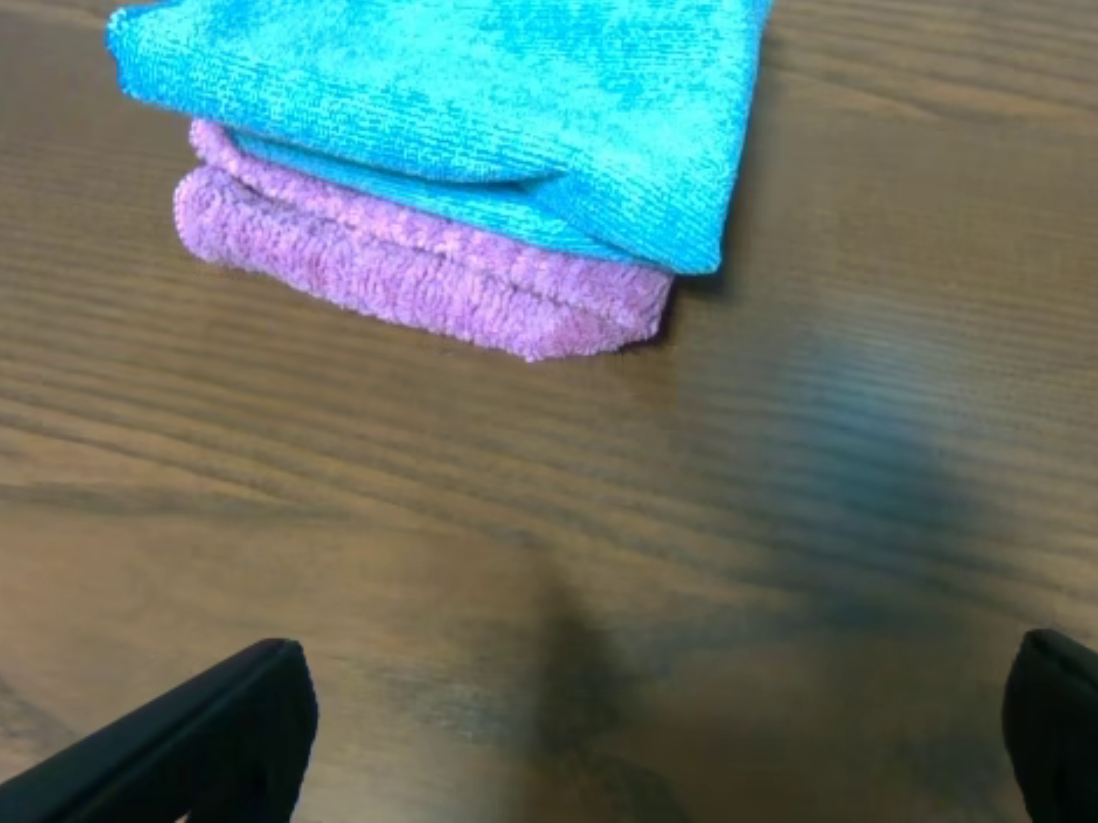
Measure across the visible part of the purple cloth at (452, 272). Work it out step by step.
True size ~ 14.7 cm
Edge pixels: (180, 183), (649, 337)
Size in pixels = sqrt((649 - 180)**2 + (337 - 183)**2) = 494 px
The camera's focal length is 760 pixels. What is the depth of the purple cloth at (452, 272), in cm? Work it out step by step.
Distance from the camera = focal length * true size / size in pixels = 760 * 14.7 / 494 = 22.6 cm
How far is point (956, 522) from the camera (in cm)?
19.5
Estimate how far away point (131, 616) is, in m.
0.19
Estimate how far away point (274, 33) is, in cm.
19.5
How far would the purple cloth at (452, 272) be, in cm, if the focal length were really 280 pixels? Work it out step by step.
Distance from the camera = focal length * true size / size in pixels = 280 * 14.7 / 494 = 8.3 cm
